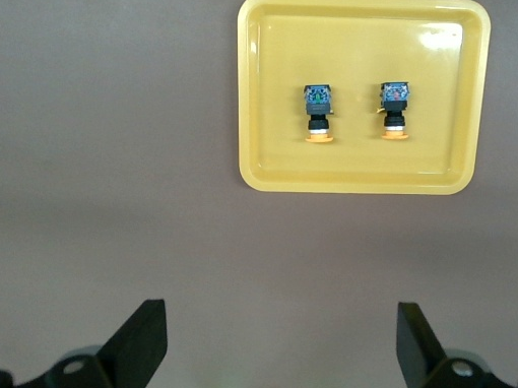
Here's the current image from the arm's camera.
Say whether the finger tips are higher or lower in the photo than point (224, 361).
higher
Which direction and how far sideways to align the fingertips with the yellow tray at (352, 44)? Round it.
0.07 m right
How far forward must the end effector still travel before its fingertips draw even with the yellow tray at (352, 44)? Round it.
0.40 m
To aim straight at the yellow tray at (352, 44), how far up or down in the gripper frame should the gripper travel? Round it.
0.19 m up
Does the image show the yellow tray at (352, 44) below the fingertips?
no
